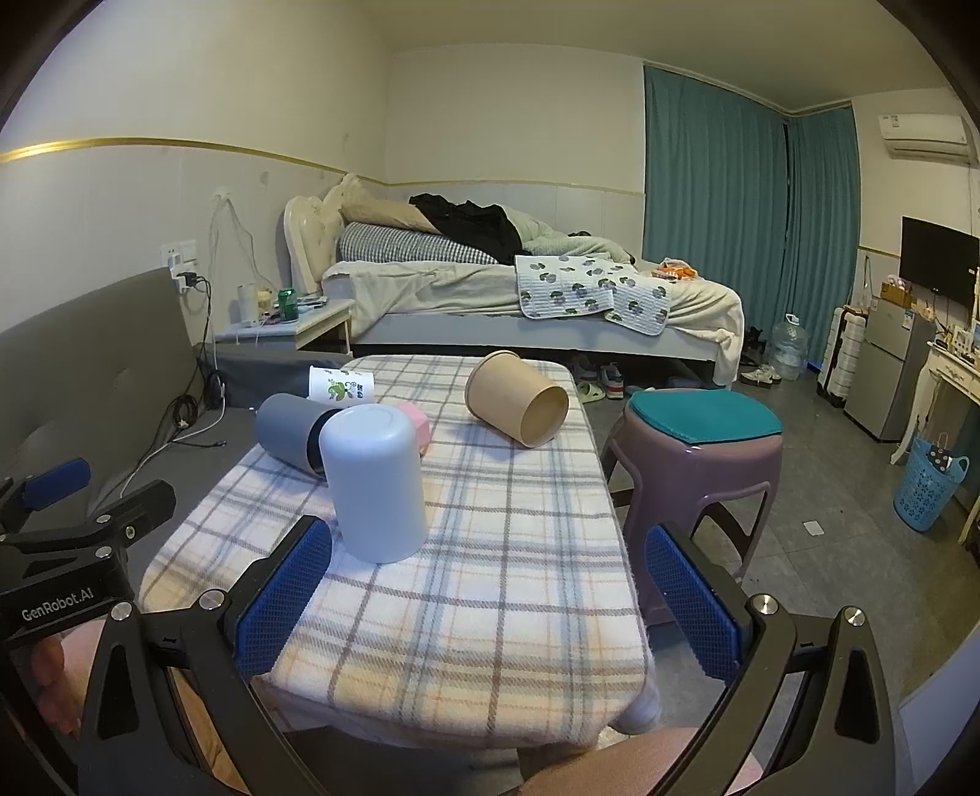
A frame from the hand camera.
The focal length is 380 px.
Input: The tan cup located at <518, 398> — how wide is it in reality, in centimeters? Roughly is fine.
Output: It measures about 8 cm.
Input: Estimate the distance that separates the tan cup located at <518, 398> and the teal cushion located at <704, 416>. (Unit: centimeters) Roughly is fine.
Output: That's roughly 40 cm.
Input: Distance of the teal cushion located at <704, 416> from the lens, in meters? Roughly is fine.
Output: I'd say 0.58 m.
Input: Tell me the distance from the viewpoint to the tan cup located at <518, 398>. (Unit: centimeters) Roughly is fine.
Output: Approximately 38 cm.
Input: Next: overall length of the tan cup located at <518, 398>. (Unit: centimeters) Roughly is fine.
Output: Best guess, 12 cm.
